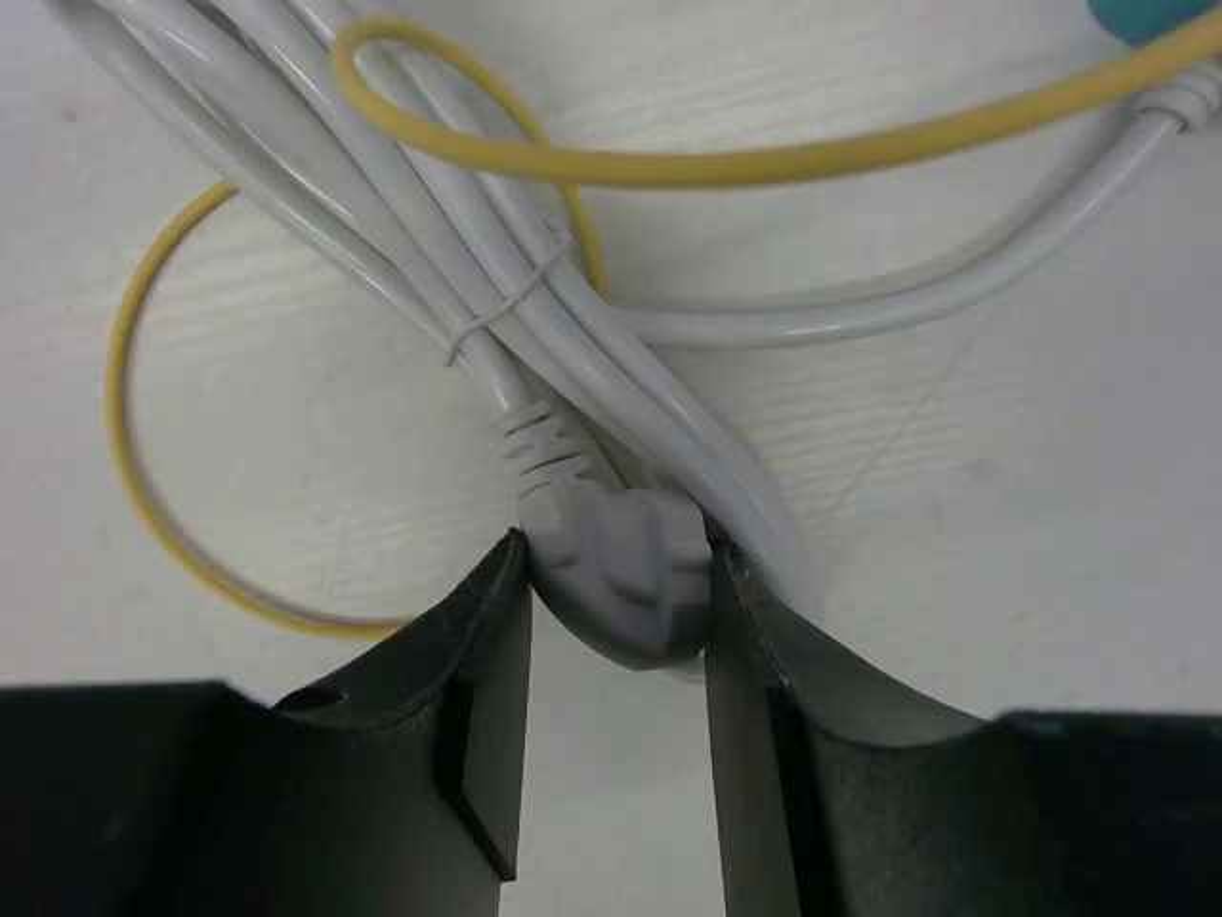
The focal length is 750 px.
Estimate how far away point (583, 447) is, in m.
0.148
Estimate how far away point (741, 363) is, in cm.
16.4
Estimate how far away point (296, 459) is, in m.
0.173
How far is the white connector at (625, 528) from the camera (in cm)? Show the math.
True size: about 3.2 cm
Edge pixels: (531, 550), (699, 512)
Size in pixels = sqrt((699 - 531)^2 + (550 - 512)^2) = 172 px
Depth = focal length * true size / size in pixels = 750 * 3.2 / 172 = 14.0 cm
